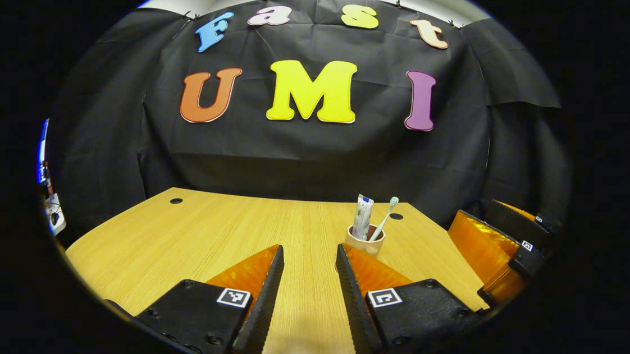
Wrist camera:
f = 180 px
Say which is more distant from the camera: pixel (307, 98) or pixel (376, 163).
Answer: pixel (376, 163)
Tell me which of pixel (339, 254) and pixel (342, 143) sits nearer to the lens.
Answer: pixel (339, 254)
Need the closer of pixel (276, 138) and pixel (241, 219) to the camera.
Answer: pixel (241, 219)
